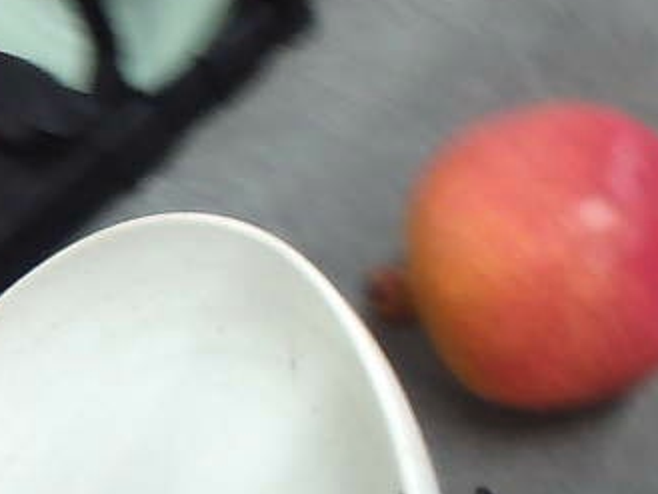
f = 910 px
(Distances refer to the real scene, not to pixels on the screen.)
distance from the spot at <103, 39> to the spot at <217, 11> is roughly 4.3 centimetres
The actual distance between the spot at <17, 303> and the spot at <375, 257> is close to 12.7 centimetres.
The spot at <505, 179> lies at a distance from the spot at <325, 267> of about 10.3 centimetres.
